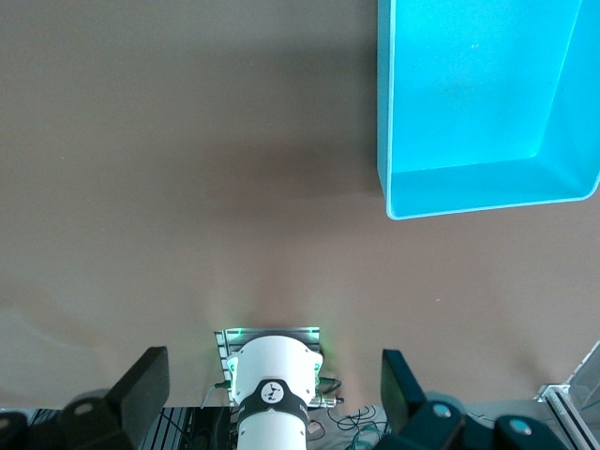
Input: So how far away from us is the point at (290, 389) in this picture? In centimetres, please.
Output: 60.9
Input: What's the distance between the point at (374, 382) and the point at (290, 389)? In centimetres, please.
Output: 26.9
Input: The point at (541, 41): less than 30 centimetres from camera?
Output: no
